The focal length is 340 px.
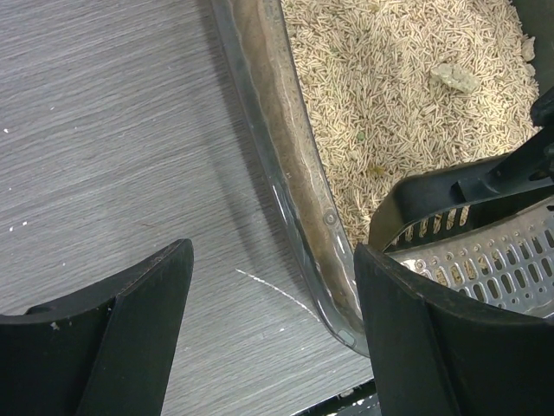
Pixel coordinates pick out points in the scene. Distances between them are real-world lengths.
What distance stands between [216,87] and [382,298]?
215 millimetres

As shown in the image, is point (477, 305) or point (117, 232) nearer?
point (477, 305)

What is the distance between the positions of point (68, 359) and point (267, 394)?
0.787 feet

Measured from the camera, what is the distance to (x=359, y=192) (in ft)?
0.860

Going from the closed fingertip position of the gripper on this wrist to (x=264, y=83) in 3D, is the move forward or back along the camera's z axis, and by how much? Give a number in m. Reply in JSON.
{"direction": "forward", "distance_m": 0.034}

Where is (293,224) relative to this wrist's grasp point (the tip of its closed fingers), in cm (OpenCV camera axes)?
(1.2, -0.8, 4.9)

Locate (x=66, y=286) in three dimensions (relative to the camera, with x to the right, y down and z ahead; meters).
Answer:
(-0.157, 0.057, 0.250)

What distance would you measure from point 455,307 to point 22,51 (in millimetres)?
319

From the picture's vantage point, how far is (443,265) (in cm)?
21.0

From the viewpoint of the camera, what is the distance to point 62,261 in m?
0.250

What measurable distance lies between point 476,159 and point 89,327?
294 millimetres

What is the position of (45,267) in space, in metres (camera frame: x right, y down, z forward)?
(-0.172, 0.043, 0.249)

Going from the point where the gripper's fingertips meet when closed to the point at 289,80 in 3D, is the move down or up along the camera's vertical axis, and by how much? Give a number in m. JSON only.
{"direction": "up", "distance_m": 0.086}

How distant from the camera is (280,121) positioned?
0.184 m

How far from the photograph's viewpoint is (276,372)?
268mm

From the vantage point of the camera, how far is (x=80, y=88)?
25.3 cm

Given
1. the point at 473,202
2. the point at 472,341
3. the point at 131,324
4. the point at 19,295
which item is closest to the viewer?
the point at 472,341

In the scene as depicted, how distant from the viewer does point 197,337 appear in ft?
0.857

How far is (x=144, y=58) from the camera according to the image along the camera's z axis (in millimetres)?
259

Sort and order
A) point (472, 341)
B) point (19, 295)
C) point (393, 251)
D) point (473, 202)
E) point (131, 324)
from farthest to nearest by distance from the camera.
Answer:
point (19, 295), point (393, 251), point (473, 202), point (131, 324), point (472, 341)

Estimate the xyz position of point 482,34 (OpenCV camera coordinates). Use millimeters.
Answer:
(168, -144, 274)

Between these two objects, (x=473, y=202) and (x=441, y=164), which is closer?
(x=473, y=202)

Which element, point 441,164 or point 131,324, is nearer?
point 131,324

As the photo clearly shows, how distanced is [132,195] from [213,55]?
0.415ft

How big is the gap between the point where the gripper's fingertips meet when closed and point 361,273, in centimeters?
3.9

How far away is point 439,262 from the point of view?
0.690 feet

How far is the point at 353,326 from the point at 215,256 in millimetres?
118
